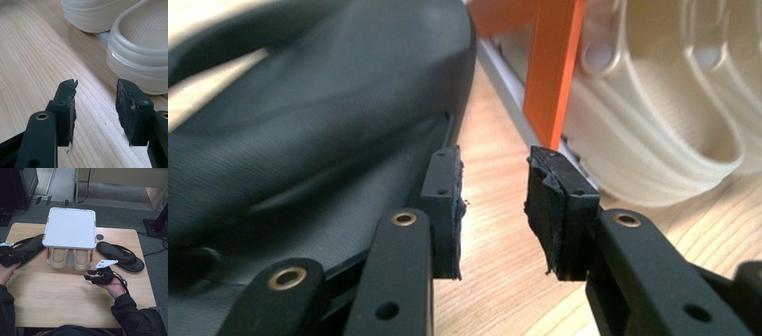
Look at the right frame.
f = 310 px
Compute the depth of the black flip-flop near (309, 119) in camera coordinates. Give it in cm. About 10.8 cm.
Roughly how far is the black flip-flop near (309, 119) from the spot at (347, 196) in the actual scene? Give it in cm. About 3.9 cm.
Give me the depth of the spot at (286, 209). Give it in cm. About 12.2 cm.
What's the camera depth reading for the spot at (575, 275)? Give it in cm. About 8.1 cm.
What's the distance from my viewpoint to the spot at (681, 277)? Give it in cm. About 5.4 cm.
